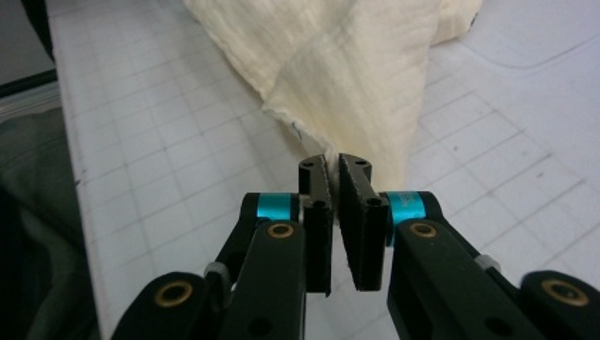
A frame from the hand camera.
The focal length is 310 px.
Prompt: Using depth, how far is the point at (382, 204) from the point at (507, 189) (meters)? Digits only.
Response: 0.120

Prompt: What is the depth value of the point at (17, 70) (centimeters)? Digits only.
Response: 119.4

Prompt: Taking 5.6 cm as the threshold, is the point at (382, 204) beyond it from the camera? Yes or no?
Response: Yes

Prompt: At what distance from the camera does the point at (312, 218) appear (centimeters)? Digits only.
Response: 7.9

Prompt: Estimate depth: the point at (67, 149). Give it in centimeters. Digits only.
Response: 28.3

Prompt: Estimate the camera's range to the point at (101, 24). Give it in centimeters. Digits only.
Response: 26.0

